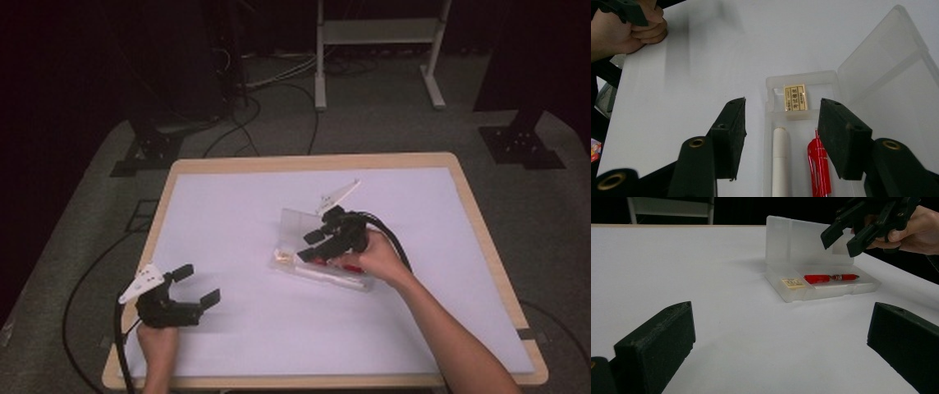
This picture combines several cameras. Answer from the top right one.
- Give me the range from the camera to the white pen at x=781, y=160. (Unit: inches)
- 6.1 inches
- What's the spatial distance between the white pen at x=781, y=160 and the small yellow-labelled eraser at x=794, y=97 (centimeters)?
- 6.2 centimeters
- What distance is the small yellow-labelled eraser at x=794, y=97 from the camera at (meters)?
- 0.179 meters
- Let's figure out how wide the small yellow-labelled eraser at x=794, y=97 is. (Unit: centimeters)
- 2.0 centimeters
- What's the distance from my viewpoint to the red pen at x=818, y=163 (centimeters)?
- 14.6 centimeters
